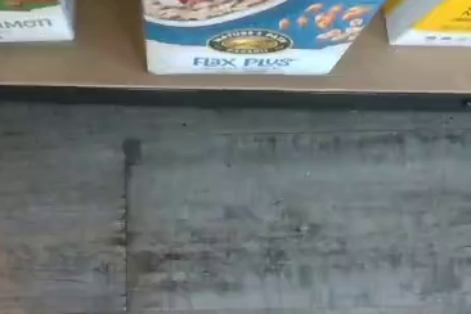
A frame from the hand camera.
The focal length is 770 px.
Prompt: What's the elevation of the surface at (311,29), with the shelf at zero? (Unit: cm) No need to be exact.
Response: Approximately 11 cm

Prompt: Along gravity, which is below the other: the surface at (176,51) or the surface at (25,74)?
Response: The surface at (25,74)

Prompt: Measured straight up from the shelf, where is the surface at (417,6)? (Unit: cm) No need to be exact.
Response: Approximately 7 cm

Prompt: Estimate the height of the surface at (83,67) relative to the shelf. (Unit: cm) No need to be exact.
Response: Approximately 0 cm

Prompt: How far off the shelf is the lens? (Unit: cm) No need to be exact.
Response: Approximately 52 cm

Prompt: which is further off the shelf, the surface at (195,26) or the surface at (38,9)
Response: The surface at (195,26)

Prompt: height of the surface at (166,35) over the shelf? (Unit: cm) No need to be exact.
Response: Approximately 9 cm

